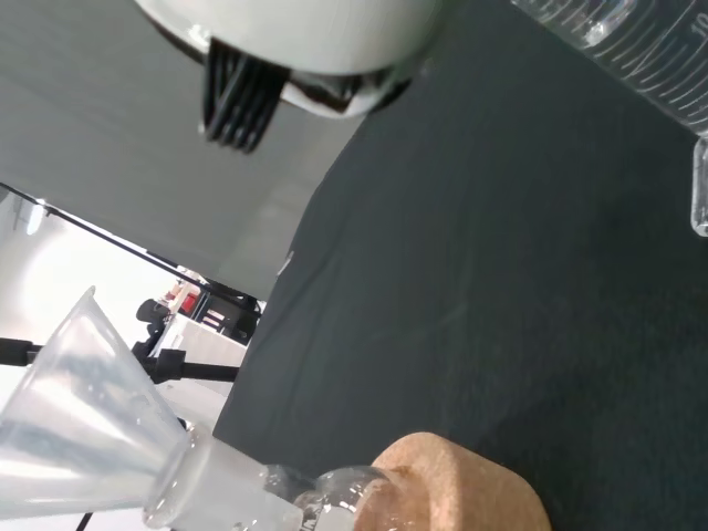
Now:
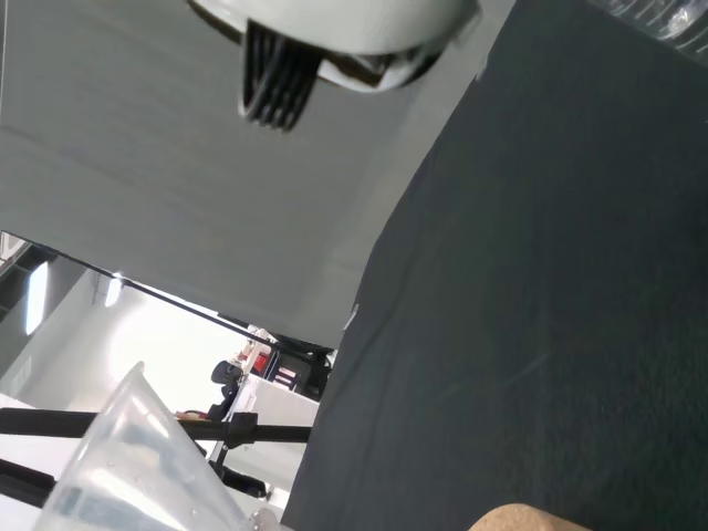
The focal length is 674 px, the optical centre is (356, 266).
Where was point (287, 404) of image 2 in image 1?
[214, 345]
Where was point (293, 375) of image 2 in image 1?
[222, 318]
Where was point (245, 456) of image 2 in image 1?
[167, 394]
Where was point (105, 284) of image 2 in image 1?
[28, 211]
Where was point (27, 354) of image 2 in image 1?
out of view
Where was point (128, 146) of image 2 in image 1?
[64, 69]
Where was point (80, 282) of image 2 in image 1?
[2, 206]
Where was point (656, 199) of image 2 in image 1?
[572, 175]
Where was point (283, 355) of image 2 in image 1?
[213, 297]
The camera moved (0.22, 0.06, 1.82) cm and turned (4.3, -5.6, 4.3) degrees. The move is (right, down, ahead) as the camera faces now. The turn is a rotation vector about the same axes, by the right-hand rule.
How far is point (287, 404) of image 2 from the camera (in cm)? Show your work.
In image 1: (214, 345)
Lens distortion: small
Without the rotation = (214, 345) rotated by (-4.3, 5.6, -4.3) degrees = (288, 403)
Shift in x = 288 - 287 = 1 px, too small to triangulate
Estimated depth ≈ 262.3 cm
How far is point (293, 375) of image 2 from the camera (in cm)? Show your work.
In image 1: (222, 318)
Lens distortion: small
Without the rotation = (222, 318) rotated by (-4.3, 5.6, -4.3) degrees = (295, 376)
Shift in x = 295 - 293 = 2 px, too small to triangulate
Estimated depth ≈ 328.0 cm
